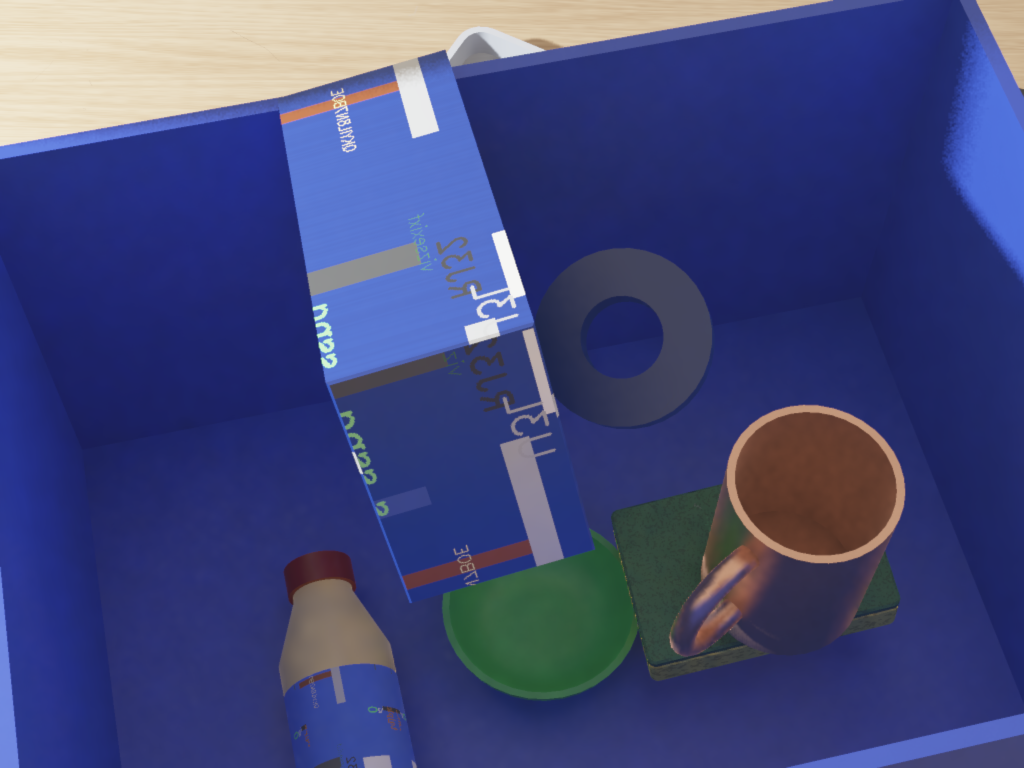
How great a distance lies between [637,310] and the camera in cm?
85.2

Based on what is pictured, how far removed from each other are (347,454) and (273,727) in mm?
137

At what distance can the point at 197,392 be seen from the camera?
32.45 inches

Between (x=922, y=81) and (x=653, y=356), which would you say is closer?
(x=922, y=81)

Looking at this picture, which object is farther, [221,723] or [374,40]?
[374,40]

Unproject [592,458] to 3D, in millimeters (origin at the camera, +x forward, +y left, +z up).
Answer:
(842, -38, -35)

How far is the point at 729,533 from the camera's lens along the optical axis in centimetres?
66.7

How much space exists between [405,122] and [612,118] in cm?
11.3

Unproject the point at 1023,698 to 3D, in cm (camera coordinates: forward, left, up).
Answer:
(77.9, -22.4, -13.7)

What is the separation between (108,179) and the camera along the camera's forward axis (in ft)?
2.240

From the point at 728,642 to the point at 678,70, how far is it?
0.763ft

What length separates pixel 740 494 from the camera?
2.351 feet

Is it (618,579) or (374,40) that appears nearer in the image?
(618,579)

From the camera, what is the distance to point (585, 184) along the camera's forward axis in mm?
756

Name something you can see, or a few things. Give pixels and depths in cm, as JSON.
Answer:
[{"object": "box", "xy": [428, 330], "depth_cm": 55.3}, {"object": "bottle", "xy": [339, 673], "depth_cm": 73.4}]

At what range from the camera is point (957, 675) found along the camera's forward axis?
787mm

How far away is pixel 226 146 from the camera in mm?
682

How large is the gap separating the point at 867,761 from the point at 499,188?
0.998ft
